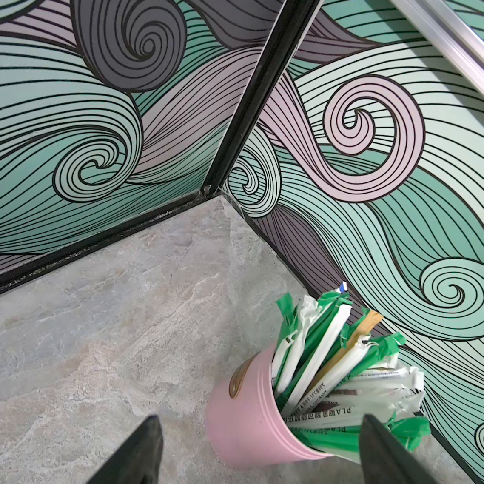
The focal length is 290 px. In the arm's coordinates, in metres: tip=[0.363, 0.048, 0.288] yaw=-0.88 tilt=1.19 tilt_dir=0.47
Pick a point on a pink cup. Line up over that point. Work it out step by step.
Pink cup: pixel (251, 438)
Spot straight below the gripper: (121, 481)
Error right in the picture: about 0.095 m
Error up in the picture: about 0.029 m
Picture right, in the arm's axes = (cos(yaw), sin(yaw)) = (cos(-0.88), sin(-0.88)) = (0.637, -0.771)
Picture up, in the arm's axes = (-sin(yaw), cos(yaw)) = (0.771, 0.637)
Move = error right * picture right + error up * picture up = 0.095 * (0.637, -0.771) + 0.029 * (0.771, 0.637) = (0.083, -0.055) m
New position = tip + move = (0.363, 0.048) + (0.083, -0.055) = (0.446, -0.007) m
Length of the move = sqrt(0.083^2 + (-0.055)^2) = 0.100 m
Lined up to begin with (within 0.02 m)? 0.100 >= 0.02, so no
